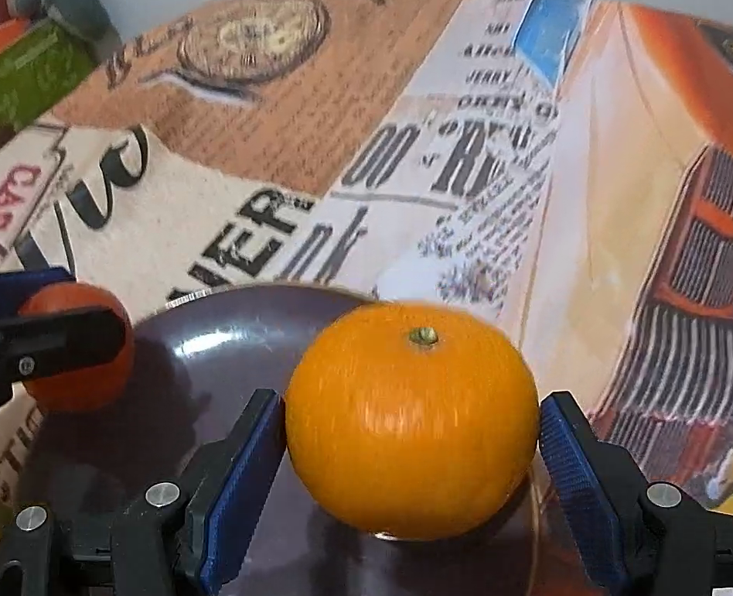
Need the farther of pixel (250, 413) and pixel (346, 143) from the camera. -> Pixel (346, 143)
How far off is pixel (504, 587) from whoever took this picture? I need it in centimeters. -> ~12.0 centimeters
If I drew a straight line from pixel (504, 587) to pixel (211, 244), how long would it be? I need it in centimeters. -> ~21.1 centimeters
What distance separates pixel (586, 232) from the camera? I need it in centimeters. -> ~19.8 centimeters
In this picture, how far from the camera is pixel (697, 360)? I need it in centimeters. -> ~15.6 centimeters
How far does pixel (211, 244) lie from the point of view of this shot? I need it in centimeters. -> ~24.8 centimeters
